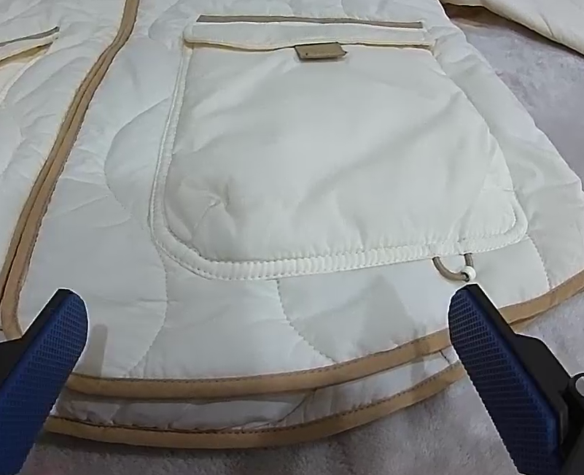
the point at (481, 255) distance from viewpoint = 0.146 m.
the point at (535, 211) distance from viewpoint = 0.158 m.
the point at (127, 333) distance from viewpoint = 0.125 m.
